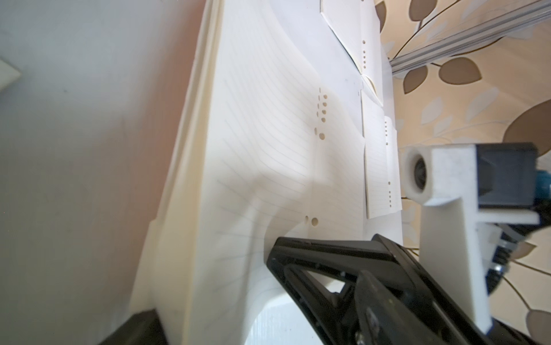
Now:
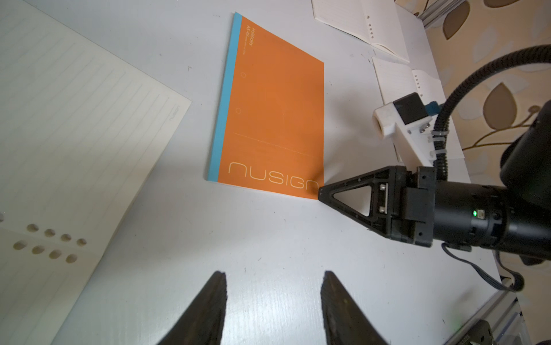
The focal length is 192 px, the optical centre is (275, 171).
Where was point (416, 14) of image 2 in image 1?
[388, 58]
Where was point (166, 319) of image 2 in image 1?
out of view
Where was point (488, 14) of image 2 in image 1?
[440, 86]
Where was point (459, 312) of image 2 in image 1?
out of view
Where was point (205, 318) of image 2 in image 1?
on the gripper
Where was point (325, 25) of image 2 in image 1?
[328, 28]
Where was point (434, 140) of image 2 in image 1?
moved
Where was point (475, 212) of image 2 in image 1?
moved
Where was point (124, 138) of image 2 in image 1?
out of view
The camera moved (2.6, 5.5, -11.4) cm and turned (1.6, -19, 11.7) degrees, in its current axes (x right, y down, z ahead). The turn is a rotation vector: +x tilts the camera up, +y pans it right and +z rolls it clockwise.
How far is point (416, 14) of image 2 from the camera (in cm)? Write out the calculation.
Same point in image 1: (388, 58)
Lens distortion: small, but non-square pixels can throw off triangulation
Estimated depth ~ 60.0 cm
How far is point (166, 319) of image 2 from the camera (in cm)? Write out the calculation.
Same point in image 1: out of view, so can't triangulate
Estimated depth ~ 15.6 cm
